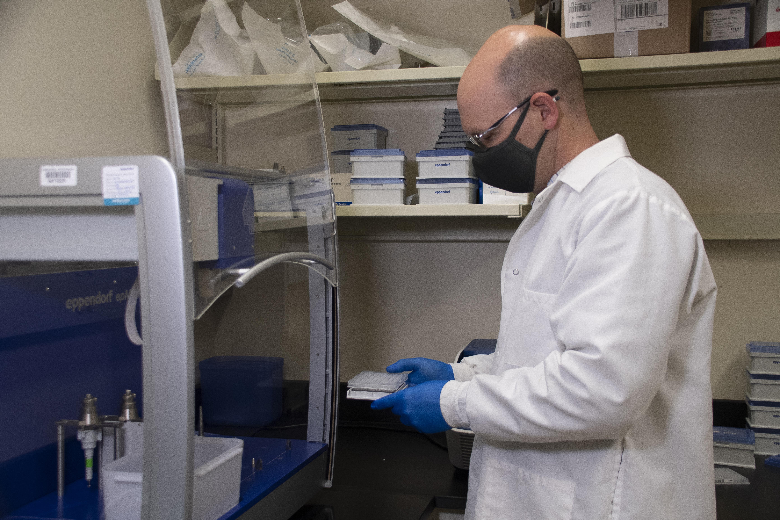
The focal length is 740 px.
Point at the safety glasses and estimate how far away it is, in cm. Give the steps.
Pixel: (498, 123)
Edge pixels: (471, 142), (557, 90)
Size in pixels = √((557 − 471)² + (142 − 90)²) = 100 px
True size ≈ 18.5 cm
Depth = focal length × true size / size in pixels = 740 × 18.5 / 100 = 136.9 cm
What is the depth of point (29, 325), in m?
1.237
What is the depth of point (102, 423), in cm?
126.5
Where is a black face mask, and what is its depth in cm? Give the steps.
Pixel: (509, 163)
Edge pixels: (485, 183), (547, 130)
Size in pixels = √((547 − 485)² + (183 − 130)²) = 82 px
True size ≈ 14.8 cm
Depth = focal length × true size / size in pixels = 740 × 14.8 / 82 = 133.6 cm
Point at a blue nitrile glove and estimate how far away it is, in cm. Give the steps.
Pixel: (417, 406)
Edge pixels: (377, 399), (441, 412)
Size in pixels = √((441 − 377)² + (412 − 399)²) = 65 px
True size ≈ 11.2 cm
Depth = focal length × true size / size in pixels = 740 × 11.2 / 65 = 127.5 cm
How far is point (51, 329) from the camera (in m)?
1.265
